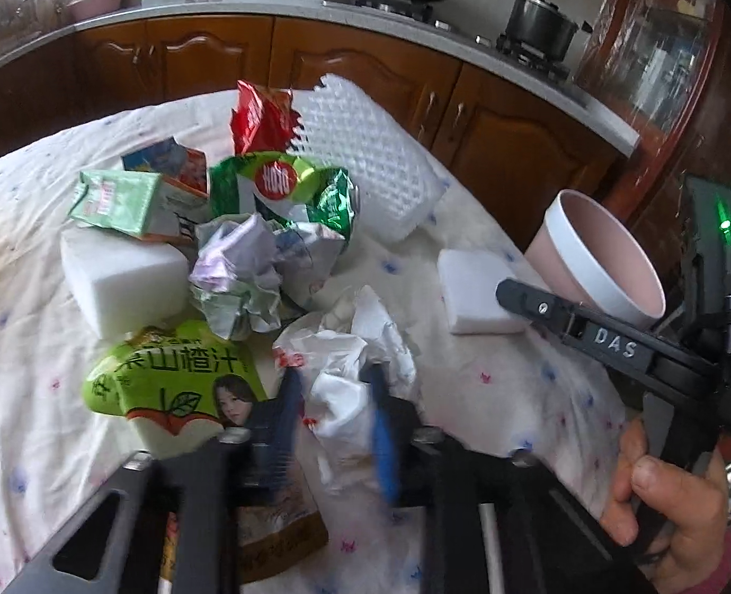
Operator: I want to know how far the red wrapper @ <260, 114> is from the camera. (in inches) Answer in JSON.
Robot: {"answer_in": 8.9}
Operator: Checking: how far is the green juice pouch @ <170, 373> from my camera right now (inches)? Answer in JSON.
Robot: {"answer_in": 4.3}
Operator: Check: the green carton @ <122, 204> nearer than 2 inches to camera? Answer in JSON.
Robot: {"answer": false}
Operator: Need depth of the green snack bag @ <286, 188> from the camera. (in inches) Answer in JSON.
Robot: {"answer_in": 7.2}
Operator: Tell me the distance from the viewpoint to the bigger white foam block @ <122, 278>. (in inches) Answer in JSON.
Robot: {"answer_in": 4.1}
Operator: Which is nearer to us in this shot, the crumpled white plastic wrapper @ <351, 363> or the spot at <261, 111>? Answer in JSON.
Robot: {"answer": "crumpled white plastic wrapper @ <351, 363>"}
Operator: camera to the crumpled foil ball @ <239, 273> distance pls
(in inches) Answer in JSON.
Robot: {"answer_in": 4.2}
